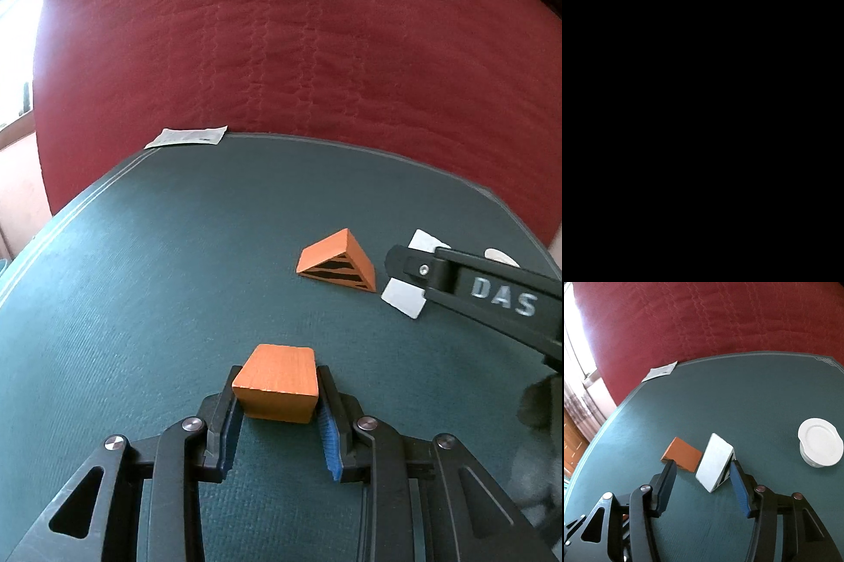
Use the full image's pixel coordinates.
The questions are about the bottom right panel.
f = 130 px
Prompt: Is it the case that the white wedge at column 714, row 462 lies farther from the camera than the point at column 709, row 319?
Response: No.

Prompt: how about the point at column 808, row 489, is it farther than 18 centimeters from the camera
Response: No.

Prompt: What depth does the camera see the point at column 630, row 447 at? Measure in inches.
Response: About 8.8 inches.

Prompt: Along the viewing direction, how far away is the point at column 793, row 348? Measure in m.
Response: About 0.362 meters.

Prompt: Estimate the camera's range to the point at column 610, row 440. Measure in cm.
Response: About 27.0 centimeters.

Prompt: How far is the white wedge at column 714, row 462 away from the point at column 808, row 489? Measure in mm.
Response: About 110 millimeters.

